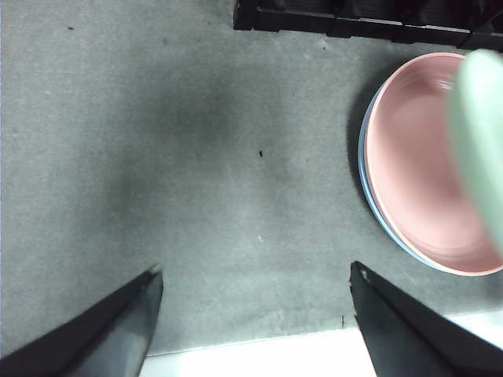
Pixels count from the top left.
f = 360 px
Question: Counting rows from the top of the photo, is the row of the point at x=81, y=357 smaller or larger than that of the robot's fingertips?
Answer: larger

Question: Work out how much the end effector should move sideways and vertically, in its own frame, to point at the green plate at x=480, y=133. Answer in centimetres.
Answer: right by 14.3 centimetres, then up by 2.3 centimetres

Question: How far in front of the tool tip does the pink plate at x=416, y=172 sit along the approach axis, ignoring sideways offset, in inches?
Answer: 8.4 inches

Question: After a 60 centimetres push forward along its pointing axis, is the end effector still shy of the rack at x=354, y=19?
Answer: no

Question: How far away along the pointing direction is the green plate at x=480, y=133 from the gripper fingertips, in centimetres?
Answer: 12.4 centimetres

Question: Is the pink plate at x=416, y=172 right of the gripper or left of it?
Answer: right

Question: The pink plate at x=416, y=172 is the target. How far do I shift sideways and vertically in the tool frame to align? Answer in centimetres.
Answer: right by 14.7 centimetres, then down by 3.2 centimetres

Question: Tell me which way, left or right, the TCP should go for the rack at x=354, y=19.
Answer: right

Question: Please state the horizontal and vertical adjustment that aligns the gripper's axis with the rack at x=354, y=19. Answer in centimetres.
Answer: right by 8.6 centimetres, then up by 10.1 centimetres

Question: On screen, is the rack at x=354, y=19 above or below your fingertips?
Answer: above

